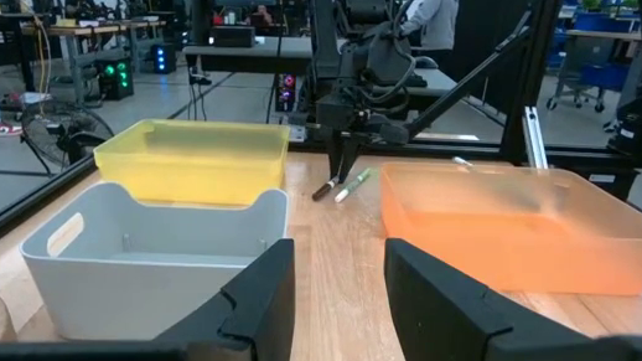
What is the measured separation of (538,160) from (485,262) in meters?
0.384

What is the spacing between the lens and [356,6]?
580mm

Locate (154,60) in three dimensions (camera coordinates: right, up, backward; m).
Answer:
(-2.108, 1.517, -4.945)

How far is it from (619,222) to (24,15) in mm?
4662

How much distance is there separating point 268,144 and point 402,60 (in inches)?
10.81

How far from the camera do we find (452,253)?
15.05 inches

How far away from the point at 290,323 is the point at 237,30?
3.674ft

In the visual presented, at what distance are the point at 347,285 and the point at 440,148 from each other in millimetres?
456

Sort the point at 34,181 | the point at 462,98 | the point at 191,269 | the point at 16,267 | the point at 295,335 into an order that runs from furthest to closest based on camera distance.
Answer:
the point at 34,181, the point at 462,98, the point at 16,267, the point at 295,335, the point at 191,269

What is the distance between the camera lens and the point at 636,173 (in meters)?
0.773

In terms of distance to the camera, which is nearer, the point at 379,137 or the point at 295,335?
the point at 295,335

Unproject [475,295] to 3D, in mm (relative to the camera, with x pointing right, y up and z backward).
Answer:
(28, -21, -73)

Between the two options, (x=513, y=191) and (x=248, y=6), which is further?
(x=248, y=6)

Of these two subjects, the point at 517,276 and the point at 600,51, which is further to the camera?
the point at 600,51

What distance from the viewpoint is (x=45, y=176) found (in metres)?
2.613

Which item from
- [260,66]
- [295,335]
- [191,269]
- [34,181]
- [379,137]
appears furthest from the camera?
[34,181]

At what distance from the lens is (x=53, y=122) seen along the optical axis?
2.360 meters

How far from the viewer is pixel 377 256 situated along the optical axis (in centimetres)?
44.5

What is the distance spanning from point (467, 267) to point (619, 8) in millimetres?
5364

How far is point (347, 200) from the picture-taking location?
0.574 meters

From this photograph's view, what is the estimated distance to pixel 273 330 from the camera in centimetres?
7.1

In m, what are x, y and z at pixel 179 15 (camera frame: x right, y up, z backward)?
(-1.778, 2.059, -4.912)

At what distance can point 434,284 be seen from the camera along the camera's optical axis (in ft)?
0.253
